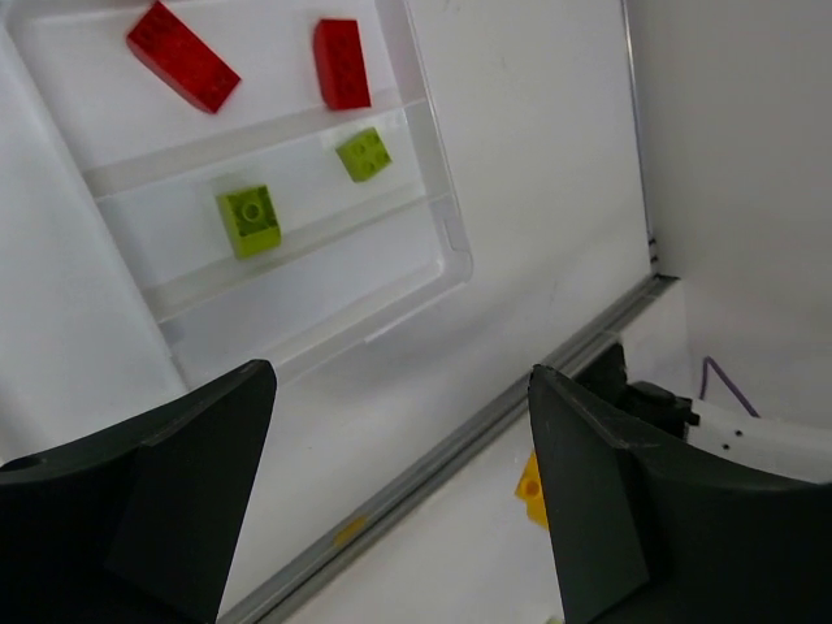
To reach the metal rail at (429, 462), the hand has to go right.
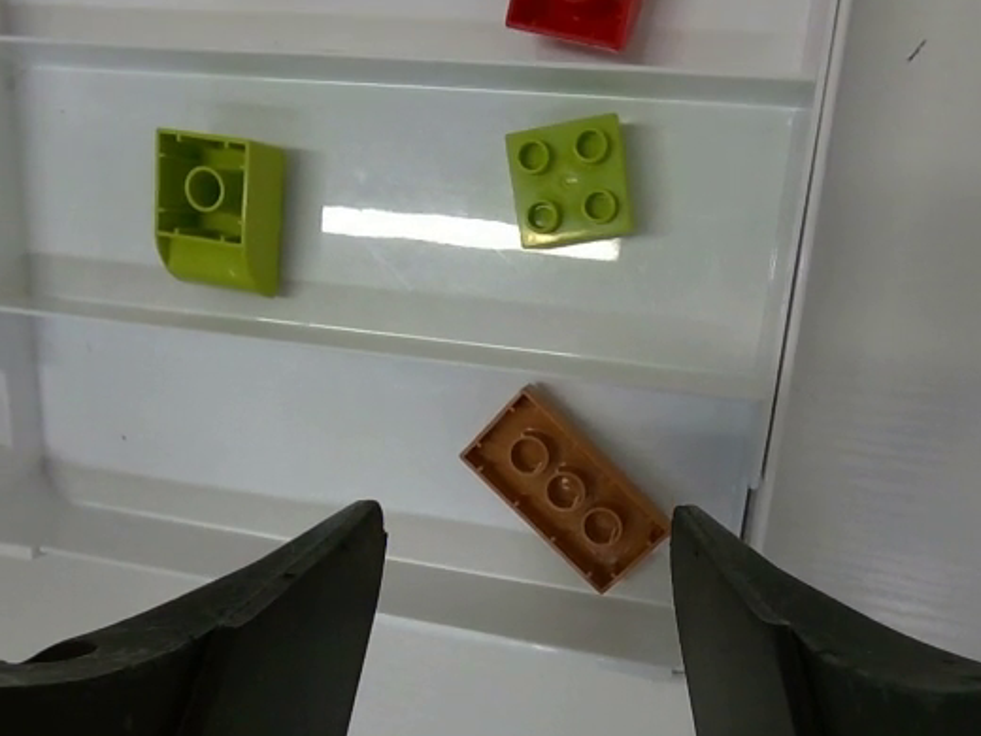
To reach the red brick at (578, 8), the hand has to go right.
